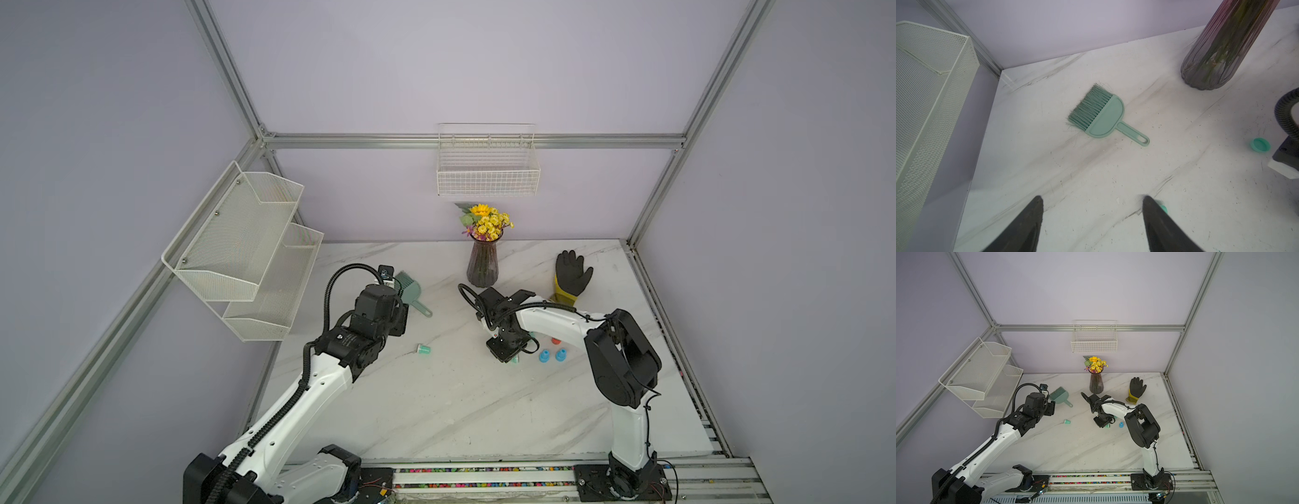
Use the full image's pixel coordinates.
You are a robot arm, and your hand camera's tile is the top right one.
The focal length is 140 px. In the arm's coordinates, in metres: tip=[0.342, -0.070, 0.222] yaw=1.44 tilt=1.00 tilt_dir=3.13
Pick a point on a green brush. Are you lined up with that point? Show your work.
Green brush: pixel (1105, 118)
Where the gripper would land, going straight down: (1114, 208)
Offset right in the image ≈ -0.005 m
Offset up in the image ≈ 0.180 m
Image right, in the arm's axes = (cos(yaw), sin(yaw)) = (cos(1.44), sin(1.44)) = (0.130, 0.991)
Image up, in the arm's axes = (-sin(yaw), cos(yaw)) = (-0.991, 0.130)
Move = offset right * image right + offset up * image up = -0.005 * (0.130, 0.991) + 0.180 * (-0.991, 0.130) = (-0.179, 0.018) m
Target = tip + move = (0.342, -0.070) + (-0.179, 0.018) = (0.163, -0.052) m
Length of the move = sqrt((-0.179)^2 + 0.018^2) = 0.180 m
Lined up (within 0.02 m)? 0.180 >= 0.02, so no
